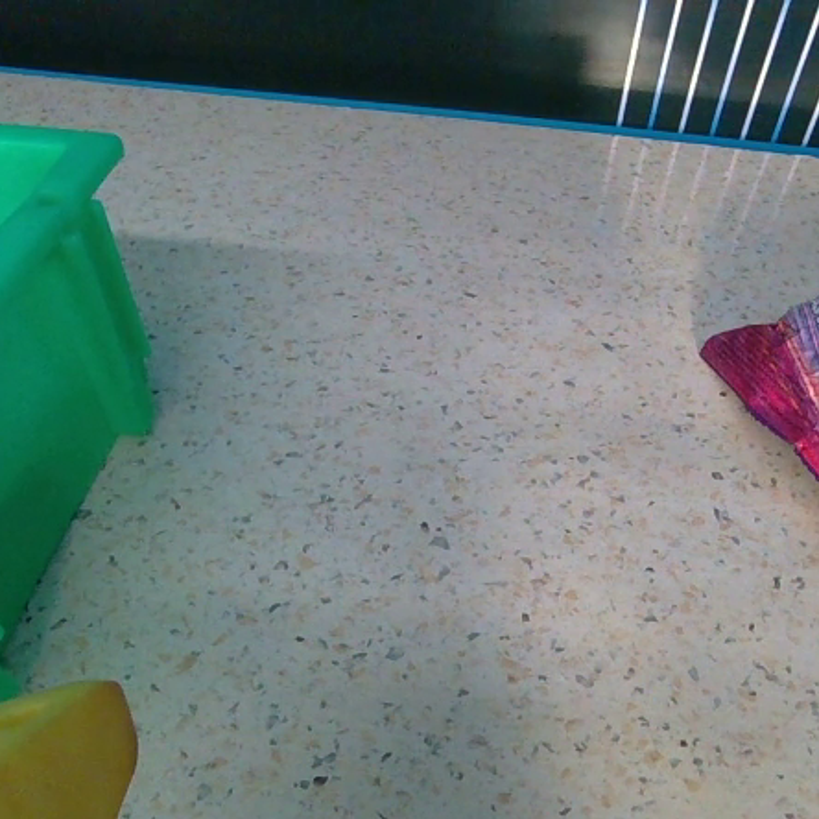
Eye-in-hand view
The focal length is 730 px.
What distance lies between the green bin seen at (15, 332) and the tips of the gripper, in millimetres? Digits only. 132
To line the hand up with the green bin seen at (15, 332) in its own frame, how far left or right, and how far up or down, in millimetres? 102 left; 27 up
